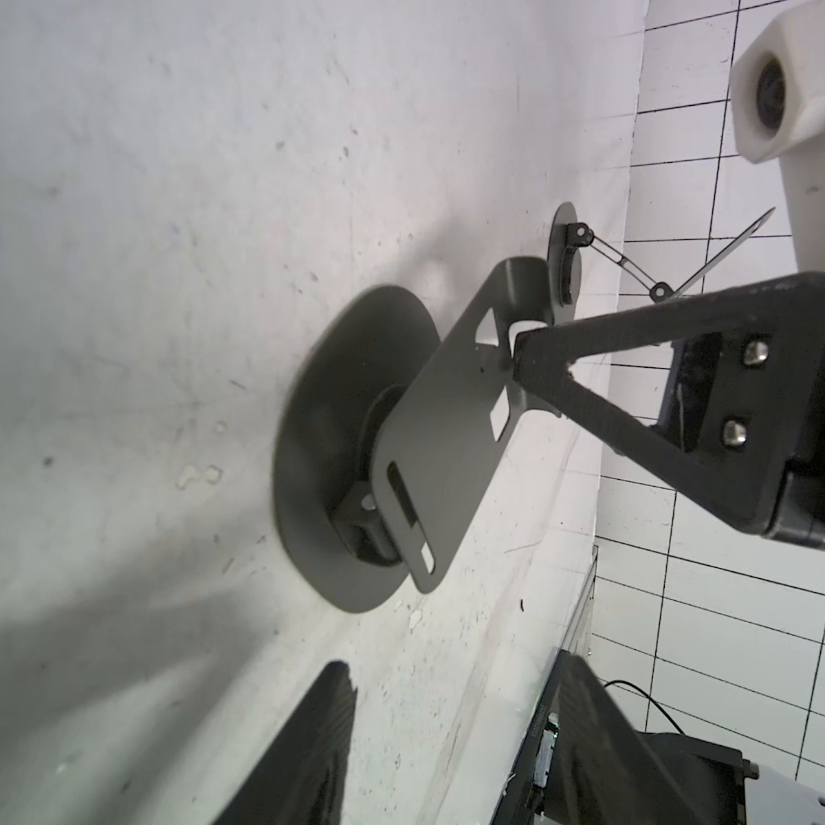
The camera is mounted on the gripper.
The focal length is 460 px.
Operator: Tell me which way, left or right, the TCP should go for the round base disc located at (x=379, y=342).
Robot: left
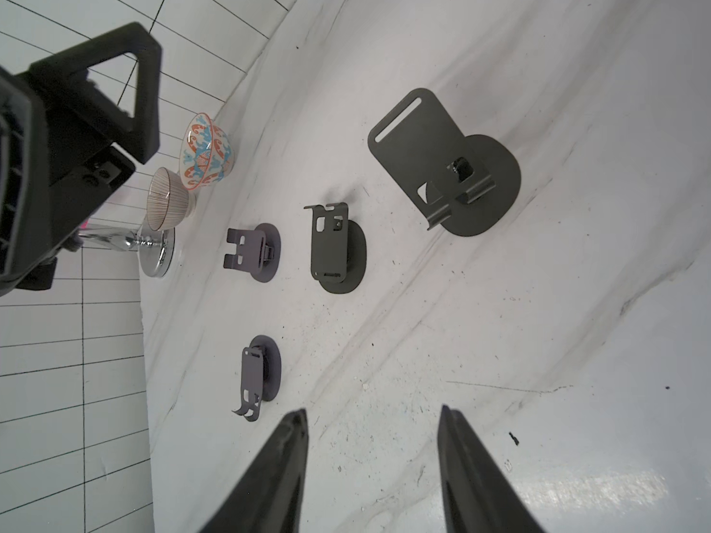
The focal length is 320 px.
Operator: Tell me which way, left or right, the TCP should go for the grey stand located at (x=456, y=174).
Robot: right
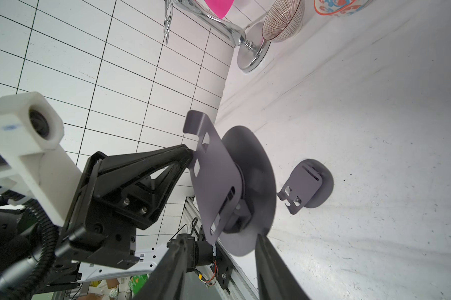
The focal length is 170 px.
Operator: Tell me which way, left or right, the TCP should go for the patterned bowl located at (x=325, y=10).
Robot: right
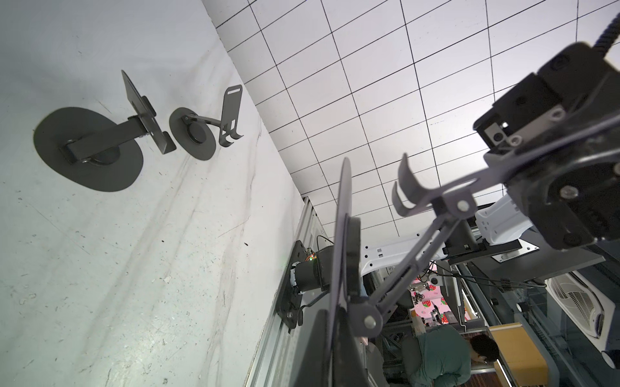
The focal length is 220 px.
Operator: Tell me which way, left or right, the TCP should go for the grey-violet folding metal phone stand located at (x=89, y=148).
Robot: left
